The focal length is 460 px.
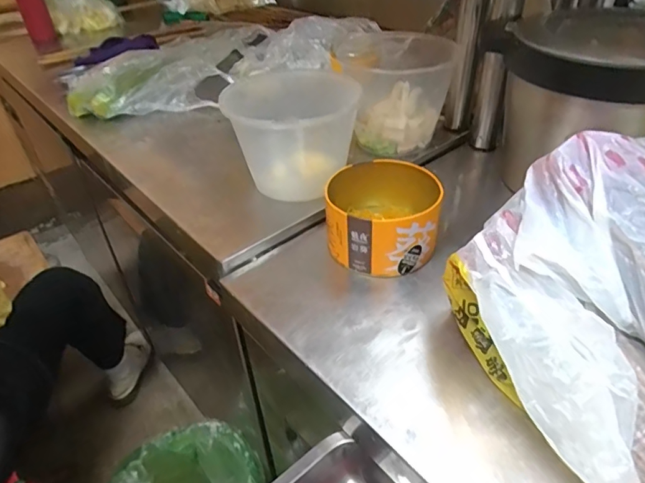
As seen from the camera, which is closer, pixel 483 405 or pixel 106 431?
pixel 483 405

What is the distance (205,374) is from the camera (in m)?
1.280

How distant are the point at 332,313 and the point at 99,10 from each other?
135.1cm

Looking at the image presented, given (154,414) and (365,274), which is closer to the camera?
(365,274)

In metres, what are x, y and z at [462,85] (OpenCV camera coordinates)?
(0.205, -0.229, 0.680)

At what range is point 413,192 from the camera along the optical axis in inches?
21.80

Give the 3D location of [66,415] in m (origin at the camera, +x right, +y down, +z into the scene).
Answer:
(-0.678, 0.460, 1.225)

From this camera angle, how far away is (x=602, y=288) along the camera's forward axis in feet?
1.003

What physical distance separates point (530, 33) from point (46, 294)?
995 mm

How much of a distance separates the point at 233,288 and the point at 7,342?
0.717 meters

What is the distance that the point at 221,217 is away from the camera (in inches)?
20.75

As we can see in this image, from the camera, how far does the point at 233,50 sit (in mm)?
997

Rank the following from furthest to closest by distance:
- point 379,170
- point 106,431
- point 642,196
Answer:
point 106,431
point 379,170
point 642,196

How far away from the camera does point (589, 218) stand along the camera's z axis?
1.052 ft

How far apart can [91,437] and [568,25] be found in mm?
1356

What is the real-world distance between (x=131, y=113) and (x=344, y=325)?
59.4cm

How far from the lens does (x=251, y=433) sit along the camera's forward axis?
0.811 m

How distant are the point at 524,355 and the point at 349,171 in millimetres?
304

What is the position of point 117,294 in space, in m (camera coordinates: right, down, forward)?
(-0.745, 0.194, 1.686)

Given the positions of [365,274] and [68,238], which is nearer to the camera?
[365,274]

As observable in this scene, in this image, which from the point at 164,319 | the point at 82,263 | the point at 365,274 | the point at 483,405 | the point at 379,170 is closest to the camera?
the point at 483,405

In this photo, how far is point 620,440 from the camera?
0.903 ft

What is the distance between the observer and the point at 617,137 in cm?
34.1
